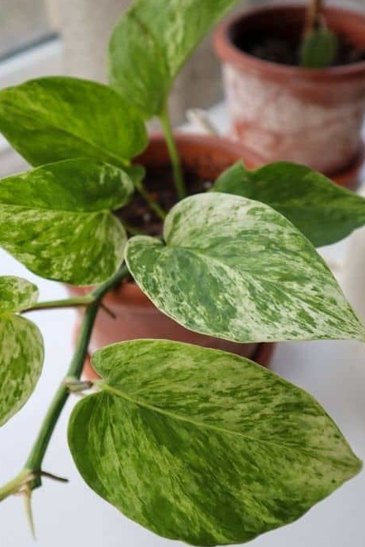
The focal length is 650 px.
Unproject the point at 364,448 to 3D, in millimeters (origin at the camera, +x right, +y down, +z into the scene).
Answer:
(140, 135, 513)

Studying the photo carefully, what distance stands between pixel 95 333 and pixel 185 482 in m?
0.21

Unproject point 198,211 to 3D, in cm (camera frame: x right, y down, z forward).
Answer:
(1, -3, 35)

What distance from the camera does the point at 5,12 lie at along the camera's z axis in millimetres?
870

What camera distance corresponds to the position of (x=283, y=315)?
28 centimetres

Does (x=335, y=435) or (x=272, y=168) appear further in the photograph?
(x=272, y=168)

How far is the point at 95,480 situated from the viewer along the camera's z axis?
314 millimetres

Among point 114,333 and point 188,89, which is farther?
point 188,89

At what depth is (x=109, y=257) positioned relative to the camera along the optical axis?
0.37 metres

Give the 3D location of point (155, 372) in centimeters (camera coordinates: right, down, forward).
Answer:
(-1, 5, 31)

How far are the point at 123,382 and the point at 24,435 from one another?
0.25m

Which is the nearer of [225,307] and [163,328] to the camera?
[225,307]

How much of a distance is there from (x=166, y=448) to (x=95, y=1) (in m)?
0.56

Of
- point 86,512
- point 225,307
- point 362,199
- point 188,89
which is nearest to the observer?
point 225,307

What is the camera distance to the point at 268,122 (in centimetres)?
72

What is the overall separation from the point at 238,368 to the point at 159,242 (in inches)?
4.2

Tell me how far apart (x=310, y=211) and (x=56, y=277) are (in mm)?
170

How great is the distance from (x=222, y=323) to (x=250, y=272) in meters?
0.03

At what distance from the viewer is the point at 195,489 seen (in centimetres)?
30

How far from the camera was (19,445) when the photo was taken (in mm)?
524

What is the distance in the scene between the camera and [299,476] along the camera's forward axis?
0.96 ft

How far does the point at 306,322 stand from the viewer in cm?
27

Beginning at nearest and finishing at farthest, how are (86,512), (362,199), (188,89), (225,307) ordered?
(225,307) → (362,199) → (86,512) → (188,89)
